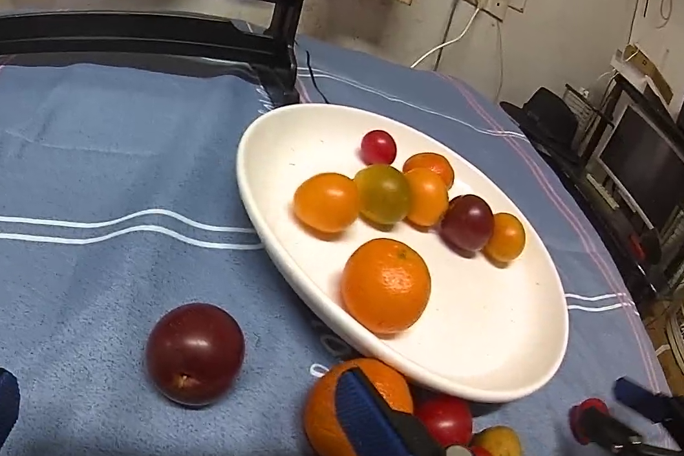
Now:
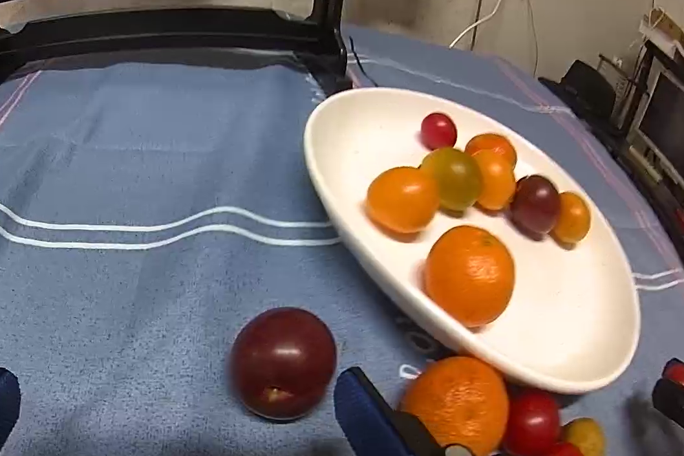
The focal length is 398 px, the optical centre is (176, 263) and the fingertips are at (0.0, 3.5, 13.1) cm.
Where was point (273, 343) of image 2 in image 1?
[184, 334]
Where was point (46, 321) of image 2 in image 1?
out of view
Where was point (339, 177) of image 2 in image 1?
[270, 187]
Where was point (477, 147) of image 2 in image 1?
[414, 166]
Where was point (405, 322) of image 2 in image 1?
[319, 325]
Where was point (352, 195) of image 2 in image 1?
[280, 203]
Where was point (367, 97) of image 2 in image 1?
[309, 112]
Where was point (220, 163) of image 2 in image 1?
[160, 167]
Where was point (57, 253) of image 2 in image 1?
[1, 243]
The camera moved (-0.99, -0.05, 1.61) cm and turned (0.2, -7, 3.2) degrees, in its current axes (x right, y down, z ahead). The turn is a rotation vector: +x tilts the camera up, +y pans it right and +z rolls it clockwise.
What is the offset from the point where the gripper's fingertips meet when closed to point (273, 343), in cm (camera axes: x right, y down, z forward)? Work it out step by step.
Same point in image 1: (184, 334)
Lens distortion: too large to triangulate
Depth by eye ≈ 12.3 cm
Right of the camera ≈ 3.1 cm
Down from the camera ≈ 2.6 cm
Offset = (right, down, depth) - fingertips = (3.1, 2.6, 12.3) - (0.0, 3.5, 13.1) = (3.1, -0.9, -0.8) cm
Between the fingers? maybe
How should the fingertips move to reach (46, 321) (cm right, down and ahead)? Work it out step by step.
Same point in image 1: out of view, so can't triangulate
Depth by eye ≈ 16.5 cm
Right of the camera ≈ -5.6 cm
Down from the camera ≈ 2.5 cm
Offset = (right, down, depth) - fingertips = (-5.6, 2.5, 16.5) - (0.0, 3.5, 13.1) = (-5.6, -1.0, 3.4) cm
Between the fingers? no
